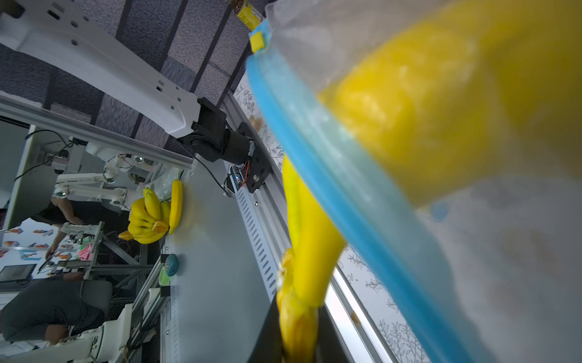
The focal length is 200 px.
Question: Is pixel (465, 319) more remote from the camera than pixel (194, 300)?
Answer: No.

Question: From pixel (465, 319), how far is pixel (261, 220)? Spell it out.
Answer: Twenty-nine centimetres.

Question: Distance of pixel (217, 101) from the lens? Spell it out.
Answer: Sixty-eight centimetres.

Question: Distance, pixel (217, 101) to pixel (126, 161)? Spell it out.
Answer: Sixty-six centimetres.

